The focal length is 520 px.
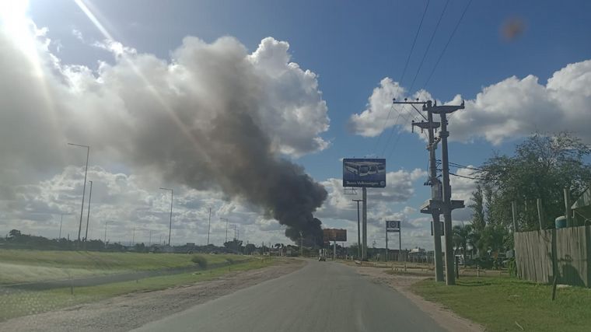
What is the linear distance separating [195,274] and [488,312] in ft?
93.3

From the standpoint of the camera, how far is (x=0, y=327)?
12250 millimetres

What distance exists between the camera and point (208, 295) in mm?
20781

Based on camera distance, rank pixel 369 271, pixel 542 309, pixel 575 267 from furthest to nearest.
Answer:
1. pixel 369 271
2. pixel 575 267
3. pixel 542 309

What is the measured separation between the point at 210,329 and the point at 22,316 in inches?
243

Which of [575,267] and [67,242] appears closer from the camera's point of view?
[575,267]

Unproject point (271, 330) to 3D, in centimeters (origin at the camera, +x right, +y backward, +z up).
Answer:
(-54, -1132, -359)

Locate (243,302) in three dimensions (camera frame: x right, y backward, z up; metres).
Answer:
(-1.78, -17.78, -4.67)

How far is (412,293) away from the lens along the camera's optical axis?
2386 centimetres

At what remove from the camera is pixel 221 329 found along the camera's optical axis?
37.5 feet

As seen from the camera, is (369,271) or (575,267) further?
(369,271)

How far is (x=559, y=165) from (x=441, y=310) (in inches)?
714

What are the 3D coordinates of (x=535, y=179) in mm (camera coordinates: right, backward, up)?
(13868, -29922, -809)

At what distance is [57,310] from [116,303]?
259cm

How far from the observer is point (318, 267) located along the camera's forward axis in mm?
57656

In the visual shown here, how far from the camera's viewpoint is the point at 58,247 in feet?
199

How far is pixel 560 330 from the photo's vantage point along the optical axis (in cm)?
1127

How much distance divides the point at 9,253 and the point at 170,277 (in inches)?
532

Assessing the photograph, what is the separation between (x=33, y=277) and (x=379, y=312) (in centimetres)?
2062

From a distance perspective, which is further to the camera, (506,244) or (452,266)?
(506,244)

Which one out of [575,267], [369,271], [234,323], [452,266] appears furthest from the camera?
[369,271]

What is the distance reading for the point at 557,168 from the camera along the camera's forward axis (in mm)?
30344

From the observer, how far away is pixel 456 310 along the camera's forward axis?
16562 millimetres
